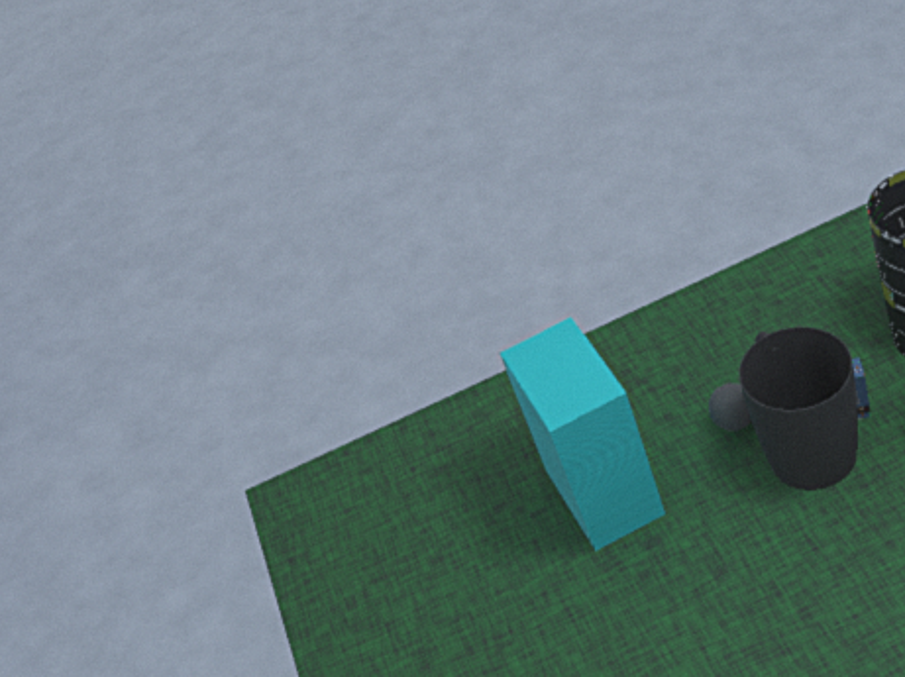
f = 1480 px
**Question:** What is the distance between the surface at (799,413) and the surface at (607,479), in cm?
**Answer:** 15.8

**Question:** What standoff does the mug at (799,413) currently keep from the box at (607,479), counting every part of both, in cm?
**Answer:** 8.6

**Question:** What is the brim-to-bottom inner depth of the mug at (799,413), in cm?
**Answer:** 10.6

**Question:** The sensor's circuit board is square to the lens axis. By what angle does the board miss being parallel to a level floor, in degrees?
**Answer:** 48

